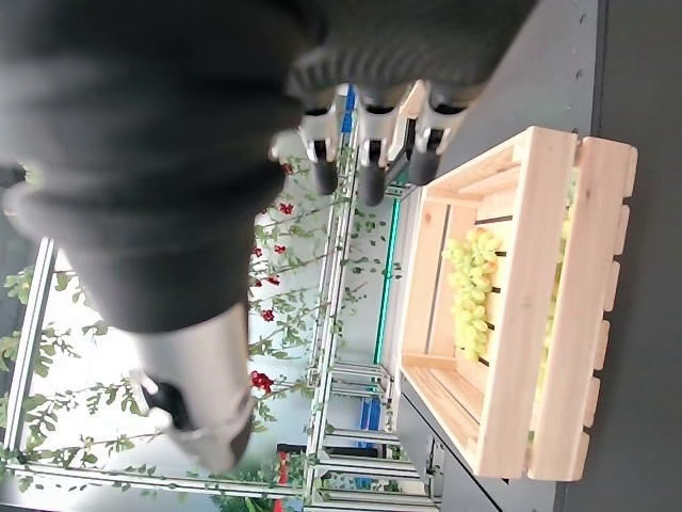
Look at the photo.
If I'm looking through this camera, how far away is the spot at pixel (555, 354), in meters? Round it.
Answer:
0.29 m, roughly.
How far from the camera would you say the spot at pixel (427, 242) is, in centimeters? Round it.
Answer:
Its depth is about 56 cm.
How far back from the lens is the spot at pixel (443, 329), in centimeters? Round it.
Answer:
It's 57 cm away.
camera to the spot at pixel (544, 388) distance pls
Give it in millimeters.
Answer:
About 293 mm from the camera.
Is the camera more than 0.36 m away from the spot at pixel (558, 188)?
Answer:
No
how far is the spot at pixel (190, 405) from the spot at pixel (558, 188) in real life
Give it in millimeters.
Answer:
approx 321 mm
